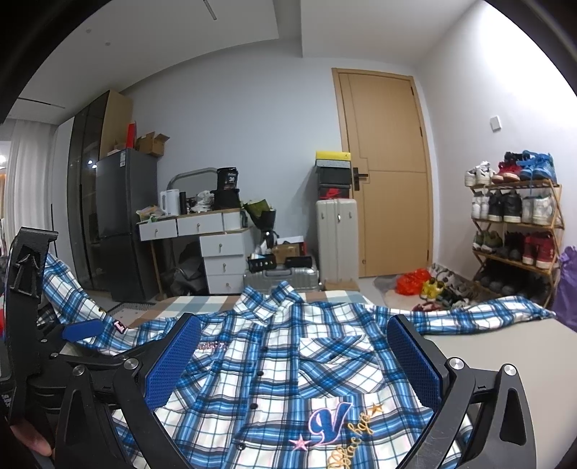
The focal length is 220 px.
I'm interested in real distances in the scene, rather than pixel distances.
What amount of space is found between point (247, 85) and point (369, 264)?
7.033 ft

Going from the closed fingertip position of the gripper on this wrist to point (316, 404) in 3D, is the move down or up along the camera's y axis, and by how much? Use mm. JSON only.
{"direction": "down", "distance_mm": 180}

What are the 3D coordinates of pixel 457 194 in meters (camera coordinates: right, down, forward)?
(1.401, -0.482, 1.514)

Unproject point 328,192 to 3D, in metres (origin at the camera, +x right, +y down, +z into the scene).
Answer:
(0.233, -0.420, 1.568)

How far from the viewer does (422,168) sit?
5.951ft

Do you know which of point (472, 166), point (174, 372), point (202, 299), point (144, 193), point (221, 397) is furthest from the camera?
point (144, 193)

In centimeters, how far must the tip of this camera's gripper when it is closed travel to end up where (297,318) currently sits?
38.9

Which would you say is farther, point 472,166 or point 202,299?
point 472,166

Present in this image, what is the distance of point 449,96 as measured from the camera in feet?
4.064

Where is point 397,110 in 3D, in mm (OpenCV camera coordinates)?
(1000, -1386, 1704)

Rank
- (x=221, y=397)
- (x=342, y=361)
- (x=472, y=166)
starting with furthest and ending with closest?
(x=472, y=166) → (x=342, y=361) → (x=221, y=397)

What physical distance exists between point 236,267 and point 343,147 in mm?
1373

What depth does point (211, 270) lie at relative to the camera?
5.152ft

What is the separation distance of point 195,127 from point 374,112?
174.3 cm

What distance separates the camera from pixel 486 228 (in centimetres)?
104.4

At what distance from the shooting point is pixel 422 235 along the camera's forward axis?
6.413 ft

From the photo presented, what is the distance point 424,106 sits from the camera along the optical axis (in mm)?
1656

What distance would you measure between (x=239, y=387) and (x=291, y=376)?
86 millimetres

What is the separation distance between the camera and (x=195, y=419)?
217 millimetres

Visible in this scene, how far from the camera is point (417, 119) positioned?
171.1 centimetres

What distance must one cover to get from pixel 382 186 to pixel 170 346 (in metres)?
2.083

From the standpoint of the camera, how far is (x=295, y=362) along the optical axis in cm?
35.6

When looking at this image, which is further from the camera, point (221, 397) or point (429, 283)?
point (429, 283)

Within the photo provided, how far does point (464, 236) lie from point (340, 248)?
1125 millimetres

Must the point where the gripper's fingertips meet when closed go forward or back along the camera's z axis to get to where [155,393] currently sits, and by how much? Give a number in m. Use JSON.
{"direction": "back", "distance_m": 0.073}

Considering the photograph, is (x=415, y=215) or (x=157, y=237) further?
(x=415, y=215)

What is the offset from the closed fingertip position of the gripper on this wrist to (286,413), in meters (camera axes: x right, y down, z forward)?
(-0.016, 0.185, 0.112)
